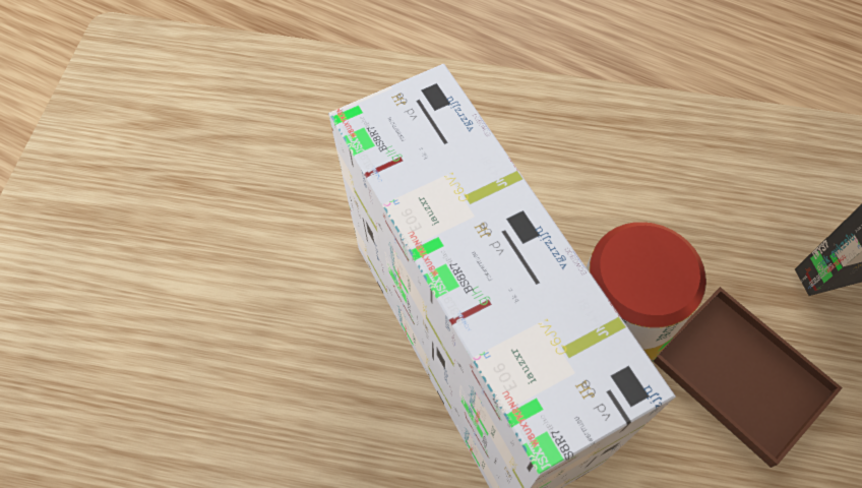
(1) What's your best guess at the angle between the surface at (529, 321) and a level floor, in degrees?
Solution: 0
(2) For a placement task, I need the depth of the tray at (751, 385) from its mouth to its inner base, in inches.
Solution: 0.3
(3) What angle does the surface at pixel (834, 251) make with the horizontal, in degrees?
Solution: 90
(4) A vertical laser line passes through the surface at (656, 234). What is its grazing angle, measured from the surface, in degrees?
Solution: 90
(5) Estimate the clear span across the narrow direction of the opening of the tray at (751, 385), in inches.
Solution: 2.4
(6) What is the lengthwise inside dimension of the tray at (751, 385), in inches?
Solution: 3.3
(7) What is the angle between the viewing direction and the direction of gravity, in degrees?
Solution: 27
